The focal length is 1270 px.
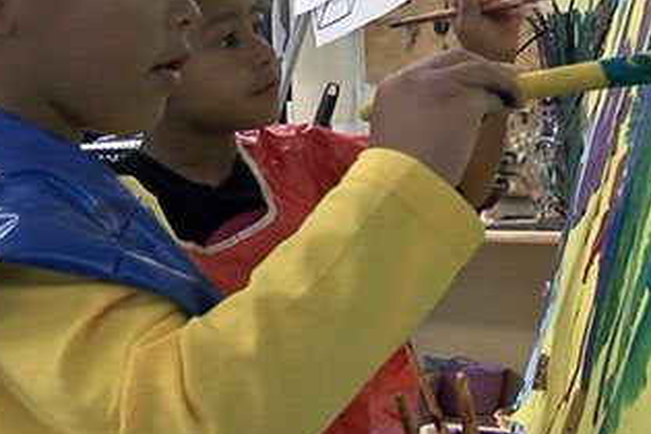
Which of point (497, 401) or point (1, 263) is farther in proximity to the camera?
point (497, 401)

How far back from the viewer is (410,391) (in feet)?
3.91

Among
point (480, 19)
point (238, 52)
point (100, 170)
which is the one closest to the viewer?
point (100, 170)

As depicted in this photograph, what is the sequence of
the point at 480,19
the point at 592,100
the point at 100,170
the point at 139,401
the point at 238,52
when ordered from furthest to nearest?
the point at 592,100 → the point at 238,52 → the point at 480,19 → the point at 100,170 → the point at 139,401

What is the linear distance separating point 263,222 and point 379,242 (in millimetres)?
585

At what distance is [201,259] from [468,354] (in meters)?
1.30

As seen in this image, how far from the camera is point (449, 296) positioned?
2.31 meters

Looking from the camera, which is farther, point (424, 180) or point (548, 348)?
point (548, 348)

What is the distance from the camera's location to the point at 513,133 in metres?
2.01

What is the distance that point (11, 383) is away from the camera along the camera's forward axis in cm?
53

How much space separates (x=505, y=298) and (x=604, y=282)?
4.46ft

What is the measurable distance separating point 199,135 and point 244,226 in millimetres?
93

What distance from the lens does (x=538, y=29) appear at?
1820 millimetres

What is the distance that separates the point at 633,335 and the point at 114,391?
32 cm

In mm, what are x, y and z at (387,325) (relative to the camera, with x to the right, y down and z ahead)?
(25, 44, 513)

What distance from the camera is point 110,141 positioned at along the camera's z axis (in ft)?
5.21

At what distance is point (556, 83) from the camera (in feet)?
1.88

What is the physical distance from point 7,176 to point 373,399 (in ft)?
1.97

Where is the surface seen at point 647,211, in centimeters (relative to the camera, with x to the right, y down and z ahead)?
(19, 0, 75)

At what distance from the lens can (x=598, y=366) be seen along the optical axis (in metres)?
0.79

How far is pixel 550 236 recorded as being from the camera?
1777mm

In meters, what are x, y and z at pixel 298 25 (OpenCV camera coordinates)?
(-0.04, -0.30, 1.97)

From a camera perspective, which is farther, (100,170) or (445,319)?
(445,319)
